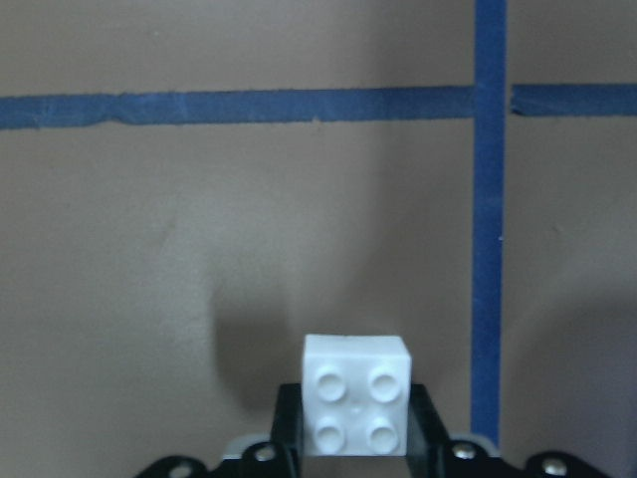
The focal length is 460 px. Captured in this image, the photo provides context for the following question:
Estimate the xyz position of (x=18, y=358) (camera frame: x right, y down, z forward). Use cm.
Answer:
(-11.3, 4.5, 17.1)

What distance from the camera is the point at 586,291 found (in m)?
0.17

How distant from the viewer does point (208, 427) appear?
17.4cm

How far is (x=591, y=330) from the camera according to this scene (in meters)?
0.17

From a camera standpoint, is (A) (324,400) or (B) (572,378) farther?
(B) (572,378)

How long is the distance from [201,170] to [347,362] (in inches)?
3.28

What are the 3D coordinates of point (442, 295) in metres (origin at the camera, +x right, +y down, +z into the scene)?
(0.043, 0.021, 0.167)

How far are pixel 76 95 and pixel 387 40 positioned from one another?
11.0 centimetres

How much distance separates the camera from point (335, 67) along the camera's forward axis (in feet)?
0.52

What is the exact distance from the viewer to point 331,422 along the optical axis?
143mm

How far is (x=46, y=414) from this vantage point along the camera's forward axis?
0.17 meters

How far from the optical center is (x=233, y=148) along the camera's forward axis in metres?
0.16

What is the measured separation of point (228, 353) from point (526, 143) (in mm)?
131

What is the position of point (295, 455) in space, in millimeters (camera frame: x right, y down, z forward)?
(-7, 56, 118)

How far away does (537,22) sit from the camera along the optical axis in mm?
156

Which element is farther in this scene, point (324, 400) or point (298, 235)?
point (298, 235)

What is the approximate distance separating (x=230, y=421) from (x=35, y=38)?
15.3 cm

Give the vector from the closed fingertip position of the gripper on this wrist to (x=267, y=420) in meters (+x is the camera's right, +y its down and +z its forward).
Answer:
(-0.033, 0.010, 0.014)

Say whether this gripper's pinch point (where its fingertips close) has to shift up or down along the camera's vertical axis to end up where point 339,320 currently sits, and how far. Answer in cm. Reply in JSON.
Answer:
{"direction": "up", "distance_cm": 2.8}

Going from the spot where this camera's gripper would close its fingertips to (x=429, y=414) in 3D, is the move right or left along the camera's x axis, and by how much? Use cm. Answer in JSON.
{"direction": "right", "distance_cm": 1.9}

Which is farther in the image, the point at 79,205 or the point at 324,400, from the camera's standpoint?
the point at 79,205

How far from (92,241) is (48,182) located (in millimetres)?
26

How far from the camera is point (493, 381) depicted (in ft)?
0.56

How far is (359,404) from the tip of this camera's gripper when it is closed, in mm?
16

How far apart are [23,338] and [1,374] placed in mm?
17
